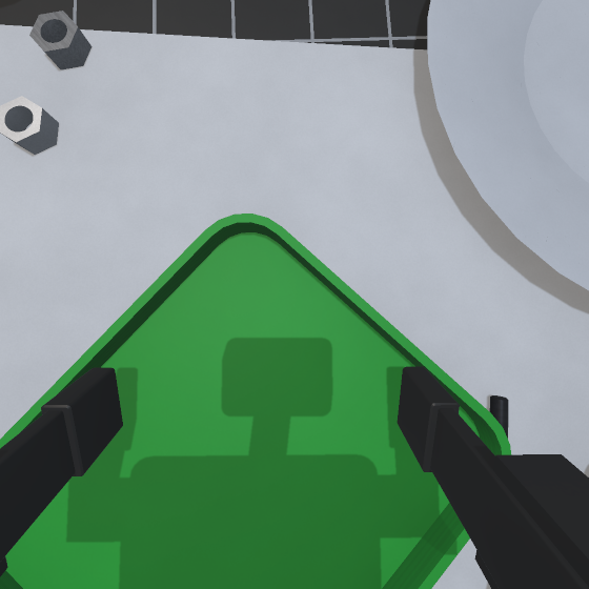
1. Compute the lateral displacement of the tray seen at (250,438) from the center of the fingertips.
Close to 6 mm left.
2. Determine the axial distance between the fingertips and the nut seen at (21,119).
56 mm along the approach axis.
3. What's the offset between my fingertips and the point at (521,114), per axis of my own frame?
121 mm right, 114 mm up and 53 mm forward.
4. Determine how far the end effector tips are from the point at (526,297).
That's about 129 mm.
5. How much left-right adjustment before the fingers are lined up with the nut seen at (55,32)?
From here, 100 mm left.
